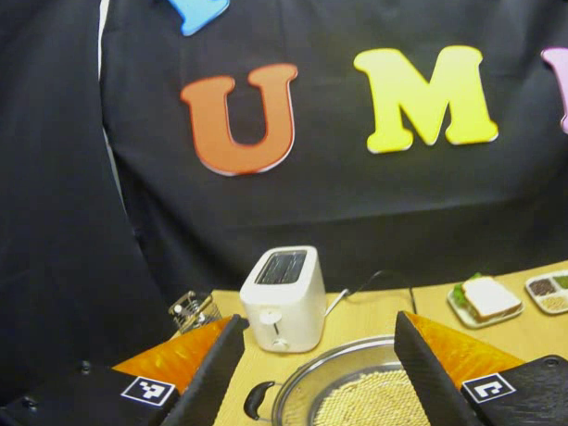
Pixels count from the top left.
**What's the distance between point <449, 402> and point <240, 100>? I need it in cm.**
Approximately 72.8 cm.

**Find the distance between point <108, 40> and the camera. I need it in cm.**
Approximately 64.2 cm.

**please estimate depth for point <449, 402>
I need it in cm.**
Approximately 6.3 cm.

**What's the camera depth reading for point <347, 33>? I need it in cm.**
Approximately 56.9 cm.

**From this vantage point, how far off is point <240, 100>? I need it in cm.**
Approximately 66.7 cm.

